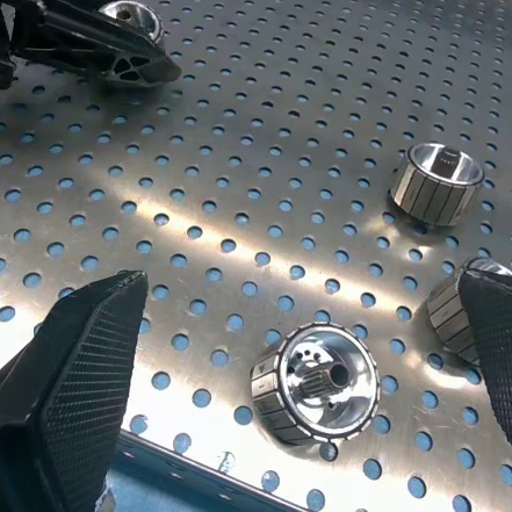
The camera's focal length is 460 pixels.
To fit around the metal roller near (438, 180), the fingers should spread 3.3 centimetres.
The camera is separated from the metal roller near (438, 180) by 19.5 centimetres.
